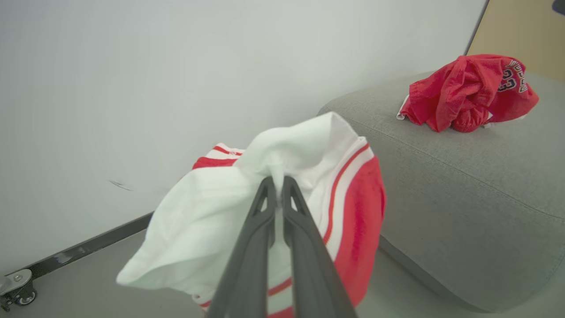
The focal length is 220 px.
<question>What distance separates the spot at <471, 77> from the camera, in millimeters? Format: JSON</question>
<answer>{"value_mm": 337}</answer>
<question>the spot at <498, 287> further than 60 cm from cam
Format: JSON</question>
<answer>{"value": false}</answer>
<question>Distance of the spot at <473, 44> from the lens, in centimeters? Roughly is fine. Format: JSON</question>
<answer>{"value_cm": 140}</answer>
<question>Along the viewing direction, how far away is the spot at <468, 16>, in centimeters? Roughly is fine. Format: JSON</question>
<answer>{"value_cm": 125}</answer>
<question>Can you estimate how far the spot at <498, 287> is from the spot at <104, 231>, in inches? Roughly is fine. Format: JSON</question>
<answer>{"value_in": 34}</answer>
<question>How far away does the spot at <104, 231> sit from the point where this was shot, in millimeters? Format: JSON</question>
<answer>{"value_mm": 578}</answer>
